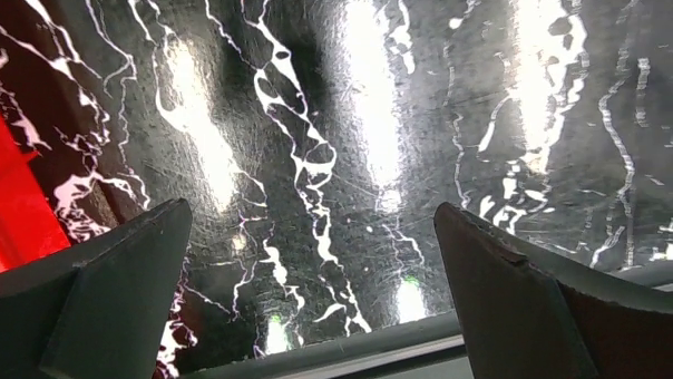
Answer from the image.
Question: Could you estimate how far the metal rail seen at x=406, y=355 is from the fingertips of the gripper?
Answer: 8.8 inches

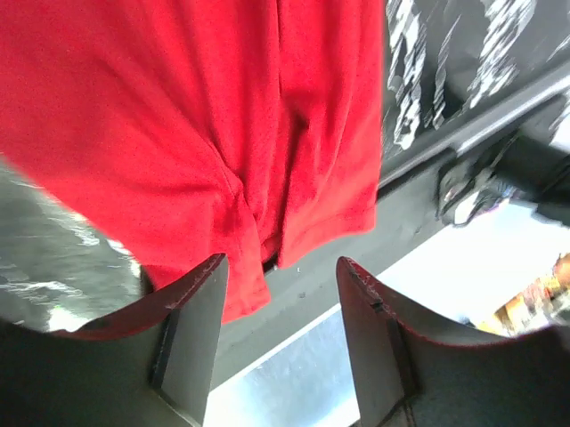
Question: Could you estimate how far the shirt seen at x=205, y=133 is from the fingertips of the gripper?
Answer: 4.2 inches

